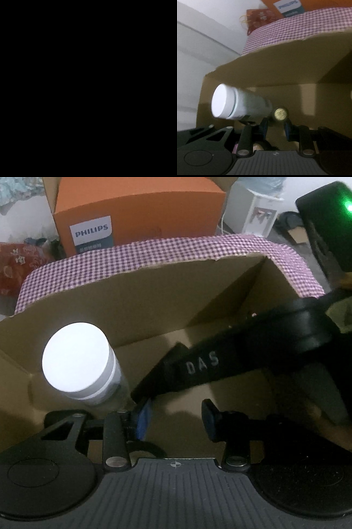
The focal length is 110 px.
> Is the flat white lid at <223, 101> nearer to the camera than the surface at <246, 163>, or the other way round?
the surface at <246, 163>
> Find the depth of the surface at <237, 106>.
~0.153 m
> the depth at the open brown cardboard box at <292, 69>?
~0.143 m
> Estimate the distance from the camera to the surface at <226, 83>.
~0.272 m
